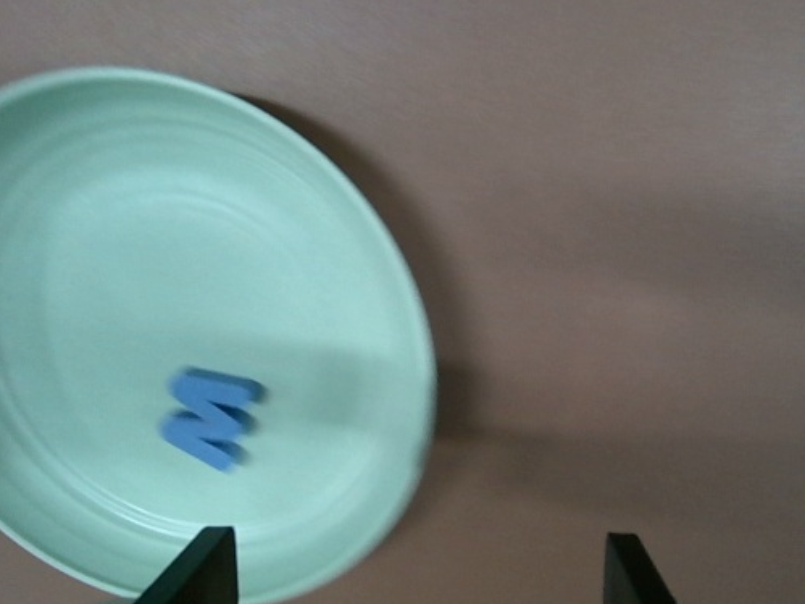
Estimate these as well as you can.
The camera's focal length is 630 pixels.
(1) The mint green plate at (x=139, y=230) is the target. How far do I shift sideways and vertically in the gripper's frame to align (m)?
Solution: Left: 0.107 meters; up: 0.092 meters.
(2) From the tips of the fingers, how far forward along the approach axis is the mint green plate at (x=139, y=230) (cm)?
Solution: Roughly 7.0 centimeters.
